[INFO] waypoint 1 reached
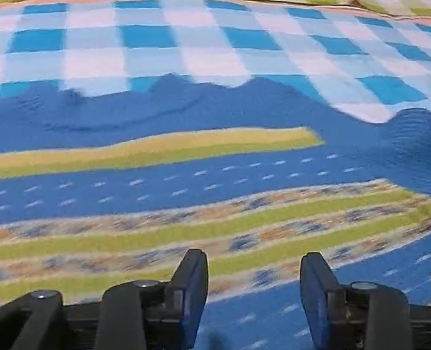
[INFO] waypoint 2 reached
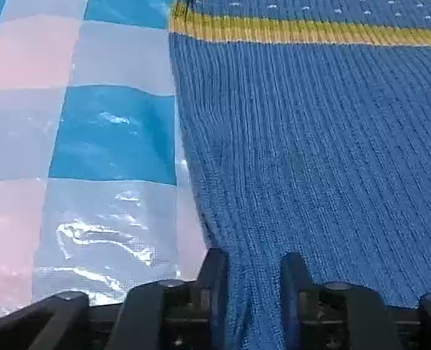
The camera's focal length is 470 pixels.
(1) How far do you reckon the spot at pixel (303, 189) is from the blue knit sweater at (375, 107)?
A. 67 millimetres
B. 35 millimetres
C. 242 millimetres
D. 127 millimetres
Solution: A. 67 millimetres
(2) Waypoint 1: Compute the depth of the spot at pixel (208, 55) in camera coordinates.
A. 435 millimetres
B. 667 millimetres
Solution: A. 435 millimetres
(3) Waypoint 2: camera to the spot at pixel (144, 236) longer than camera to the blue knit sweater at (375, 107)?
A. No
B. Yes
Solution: A. No
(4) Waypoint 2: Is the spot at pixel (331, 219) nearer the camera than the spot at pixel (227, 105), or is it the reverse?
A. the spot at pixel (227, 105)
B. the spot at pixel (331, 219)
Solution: B. the spot at pixel (331, 219)
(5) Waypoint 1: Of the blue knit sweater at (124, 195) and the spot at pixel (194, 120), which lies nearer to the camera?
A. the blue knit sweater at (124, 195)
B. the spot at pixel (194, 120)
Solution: A. the blue knit sweater at (124, 195)
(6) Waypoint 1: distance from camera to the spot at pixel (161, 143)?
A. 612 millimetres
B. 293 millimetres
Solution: B. 293 millimetres
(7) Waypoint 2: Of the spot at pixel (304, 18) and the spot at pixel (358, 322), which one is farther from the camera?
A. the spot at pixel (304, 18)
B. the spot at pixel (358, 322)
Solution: A. the spot at pixel (304, 18)
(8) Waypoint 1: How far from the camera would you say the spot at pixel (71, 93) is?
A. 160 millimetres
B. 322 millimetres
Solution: B. 322 millimetres
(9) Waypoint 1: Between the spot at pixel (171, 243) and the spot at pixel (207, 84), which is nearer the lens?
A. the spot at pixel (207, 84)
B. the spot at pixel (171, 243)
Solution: B. the spot at pixel (171, 243)
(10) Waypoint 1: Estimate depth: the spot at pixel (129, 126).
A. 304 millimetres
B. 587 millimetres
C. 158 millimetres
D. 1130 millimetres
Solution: A. 304 millimetres
